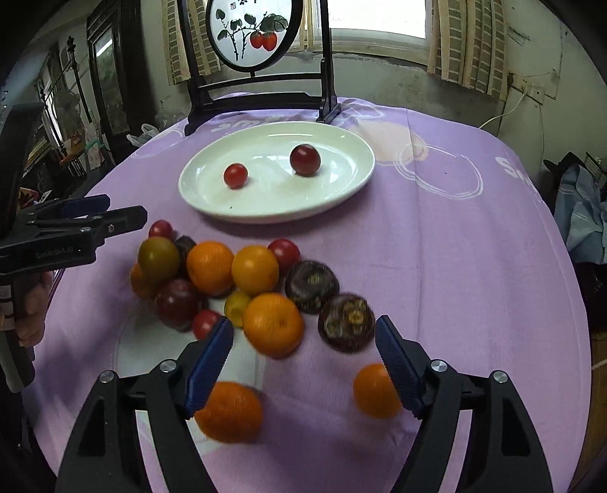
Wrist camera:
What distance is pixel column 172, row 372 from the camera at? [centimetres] ~7 cm
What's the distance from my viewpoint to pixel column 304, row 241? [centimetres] ~23 cm
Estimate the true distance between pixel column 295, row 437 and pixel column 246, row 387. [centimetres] ~5 cm
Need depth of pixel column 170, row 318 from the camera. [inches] ~6 in
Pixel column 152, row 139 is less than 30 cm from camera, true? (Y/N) N
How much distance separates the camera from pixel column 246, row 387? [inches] ~6 in
